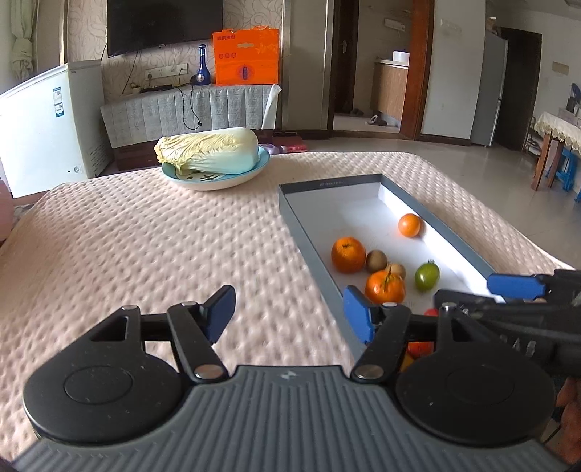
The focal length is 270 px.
Question: Estimate the true distance between the spot at pixel x=368, y=371 and the spot at pixel x=91, y=139. I need it in m. A rough figure will do.
Answer: 2.1 metres

Question: At what distance from the camera does the spot at pixel x=273, y=71 appear? I need it in m. A rough figure will do.
Answer: 1.5 metres

Question: Camera-wise, the spot at pixel x=368, y=371 or the spot at pixel x=127, y=162, which is closer?
Answer: the spot at pixel x=368, y=371

Question: Check whether the spot at pixel x=91, y=139 lies at a greater depth than the spot at pixel x=266, y=247. True or false?
Answer: true

Question: the spot at pixel x=437, y=66 further than 3.1 metres from cam
True or false?
Answer: false

Question: Is the spot at pixel x=385, y=99 less than 1 metre out from the lens? True or false?
Answer: false

Question: how far between the spot at pixel x=127, y=162 and the spot at pixel x=273, y=71
I need it in m. A rough figure will do.
Answer: 1.2 metres

